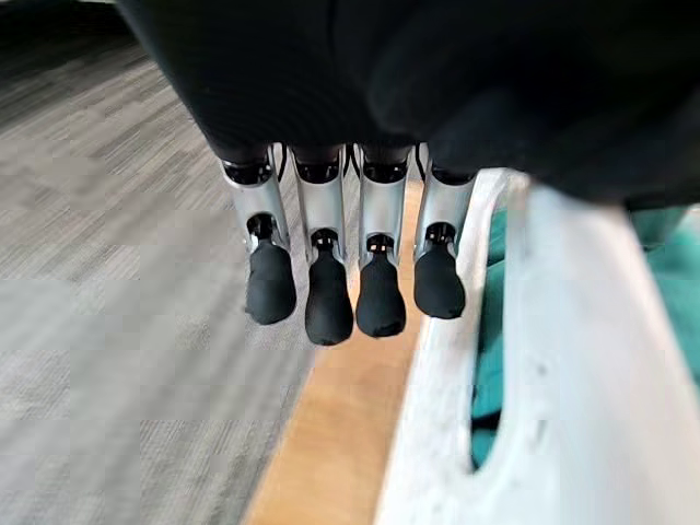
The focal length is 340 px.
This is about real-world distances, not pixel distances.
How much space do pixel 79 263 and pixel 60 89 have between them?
0.626m

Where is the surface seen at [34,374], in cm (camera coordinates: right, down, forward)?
(-42.6, 12.2, 44.9)

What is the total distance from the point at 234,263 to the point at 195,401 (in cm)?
25.9

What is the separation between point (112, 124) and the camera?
2.714 feet

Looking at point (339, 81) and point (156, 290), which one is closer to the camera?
point (339, 81)

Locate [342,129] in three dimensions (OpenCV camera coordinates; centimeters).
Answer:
(-0.3, -2.7, 6.1)

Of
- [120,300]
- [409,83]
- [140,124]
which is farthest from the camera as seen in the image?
[140,124]

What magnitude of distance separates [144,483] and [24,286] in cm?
36.8

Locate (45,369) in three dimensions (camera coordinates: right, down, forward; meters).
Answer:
(-0.417, 0.116, 0.456)

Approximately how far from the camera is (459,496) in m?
0.071

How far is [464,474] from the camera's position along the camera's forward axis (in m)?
0.081

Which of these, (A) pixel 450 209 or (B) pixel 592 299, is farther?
(A) pixel 450 209

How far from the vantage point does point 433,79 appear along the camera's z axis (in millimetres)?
44

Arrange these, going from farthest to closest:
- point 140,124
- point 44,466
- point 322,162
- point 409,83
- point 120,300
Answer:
point 140,124 > point 120,300 > point 44,466 > point 322,162 > point 409,83

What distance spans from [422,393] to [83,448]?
49.1cm

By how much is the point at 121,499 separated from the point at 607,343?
1.687 ft

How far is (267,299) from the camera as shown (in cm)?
10.0

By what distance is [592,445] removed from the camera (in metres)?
0.061

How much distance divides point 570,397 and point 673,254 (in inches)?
3.98

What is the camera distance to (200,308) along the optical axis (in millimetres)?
558

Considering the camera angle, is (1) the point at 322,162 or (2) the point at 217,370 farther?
(2) the point at 217,370

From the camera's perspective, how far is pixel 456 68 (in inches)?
1.65

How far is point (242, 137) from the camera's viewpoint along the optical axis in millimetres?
63
